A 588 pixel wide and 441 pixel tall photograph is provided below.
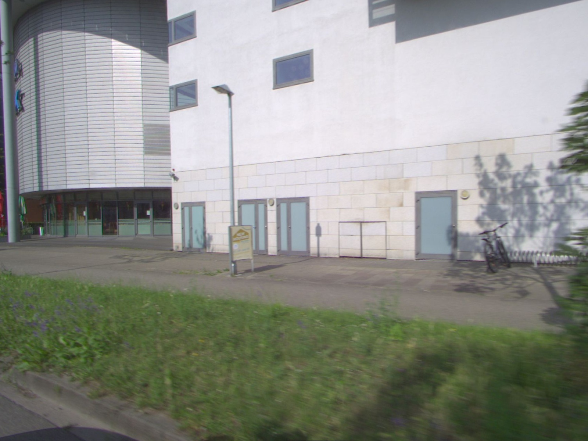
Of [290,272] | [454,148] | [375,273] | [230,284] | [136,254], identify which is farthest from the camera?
[136,254]

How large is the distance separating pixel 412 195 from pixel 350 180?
89.3 inches

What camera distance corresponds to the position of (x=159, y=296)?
20.8ft

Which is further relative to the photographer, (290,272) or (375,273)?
(290,272)

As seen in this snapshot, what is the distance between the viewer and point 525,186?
32.6 feet

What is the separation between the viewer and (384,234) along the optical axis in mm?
12102

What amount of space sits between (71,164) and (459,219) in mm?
25492

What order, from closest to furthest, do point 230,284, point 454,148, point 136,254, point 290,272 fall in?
1. point 230,284
2. point 290,272
3. point 454,148
4. point 136,254

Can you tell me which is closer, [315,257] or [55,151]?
[315,257]

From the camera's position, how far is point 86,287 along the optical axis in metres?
7.61

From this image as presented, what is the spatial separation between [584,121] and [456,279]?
6045mm

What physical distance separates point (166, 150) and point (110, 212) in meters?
63.1

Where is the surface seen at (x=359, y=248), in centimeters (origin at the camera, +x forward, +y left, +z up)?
(1249, -232, -94)

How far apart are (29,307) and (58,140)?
82.9 ft

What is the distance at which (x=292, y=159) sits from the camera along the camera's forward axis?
14.0 meters

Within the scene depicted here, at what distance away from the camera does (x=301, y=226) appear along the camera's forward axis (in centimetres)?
1376

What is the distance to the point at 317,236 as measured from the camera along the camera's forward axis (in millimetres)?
13433

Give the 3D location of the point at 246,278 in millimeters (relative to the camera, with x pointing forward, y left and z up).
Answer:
(9121, 1168, -1396)

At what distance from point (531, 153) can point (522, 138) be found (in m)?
0.49

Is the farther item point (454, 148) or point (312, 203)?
point (312, 203)

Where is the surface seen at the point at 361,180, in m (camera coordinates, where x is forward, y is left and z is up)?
(12.53, -2.38, 1.34)

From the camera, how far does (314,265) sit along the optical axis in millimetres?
10963

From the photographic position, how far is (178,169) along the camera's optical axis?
56.5 ft
